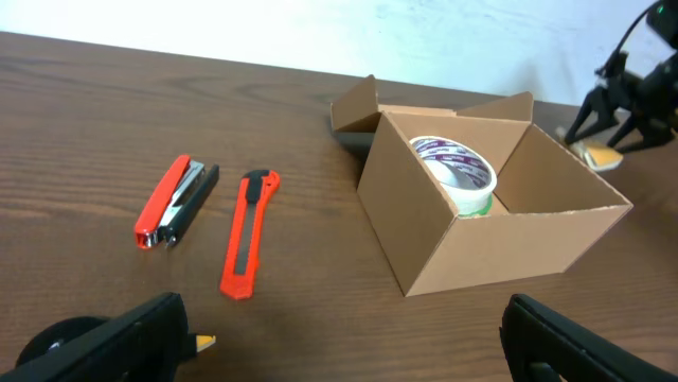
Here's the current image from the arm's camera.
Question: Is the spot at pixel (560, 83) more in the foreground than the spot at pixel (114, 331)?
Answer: no

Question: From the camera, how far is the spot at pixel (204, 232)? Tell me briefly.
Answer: Somewhere near 28.9 centimetres.

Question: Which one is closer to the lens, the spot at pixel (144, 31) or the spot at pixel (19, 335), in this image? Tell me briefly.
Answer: Looks like the spot at pixel (19, 335).

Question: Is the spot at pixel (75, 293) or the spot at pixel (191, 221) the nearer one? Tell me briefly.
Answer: Closer: the spot at pixel (75, 293)

